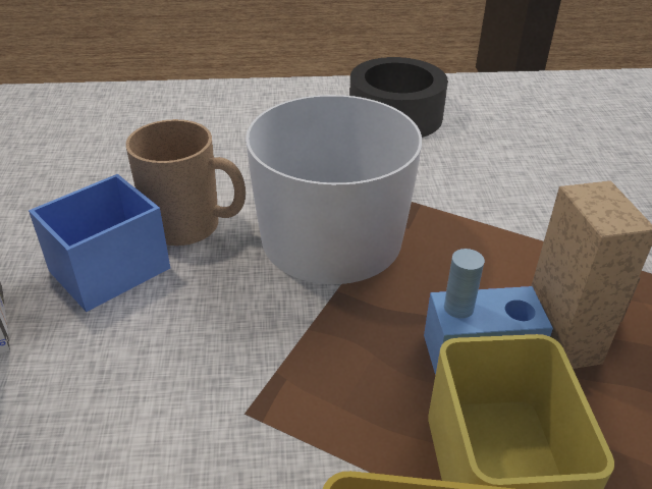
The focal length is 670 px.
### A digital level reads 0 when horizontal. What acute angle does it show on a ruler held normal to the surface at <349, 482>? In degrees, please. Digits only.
1

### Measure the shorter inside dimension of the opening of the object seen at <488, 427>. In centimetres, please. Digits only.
7

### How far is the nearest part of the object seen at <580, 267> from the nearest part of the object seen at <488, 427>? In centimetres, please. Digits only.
4

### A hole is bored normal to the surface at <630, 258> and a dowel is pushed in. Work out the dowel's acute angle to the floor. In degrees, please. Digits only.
0

